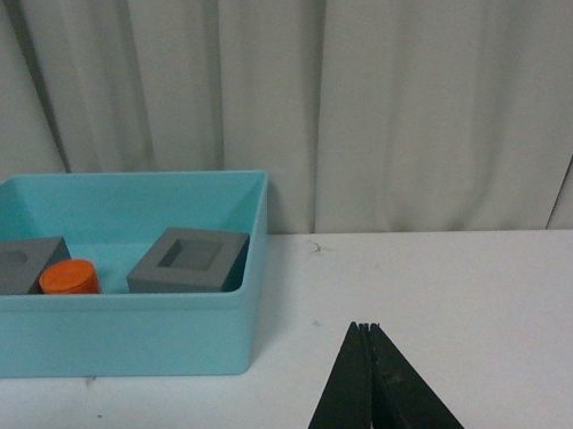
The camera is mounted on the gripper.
Operator: What is the distance between the surface at (487,303) and the surface at (309,116), measured point to point in centimetres? A rough figure will do. Format: JSON
Robot: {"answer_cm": 29}
Operator: What's the depth of the surface at (558,364) in this frame in centimetres? A rough figure will do. Format: JSON
Robot: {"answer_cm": 41}
Operator: Let me check the distance from the surface at (20,267) to the surface at (460,286). [centimetres] A rough figure will do. Format: JSON
Robot: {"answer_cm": 47}
Operator: Taking 100 centimetres as the threshold, is the surface at (309,116) beyond it from the camera? Format: JSON
Robot: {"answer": false}
Operator: What depth does the camera see the surface at (487,303) at in centimetres? A rough figure will do. Format: JSON
Robot: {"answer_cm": 49}
Operator: I want the one farther from the camera, the surface at (226,168) or the surface at (20,267). Format: JSON
Robot: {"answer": "surface at (226,168)"}
Operator: the depth at the surface at (460,286) in centimetres? A rough figure will do. Format: JSON
Robot: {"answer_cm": 52}
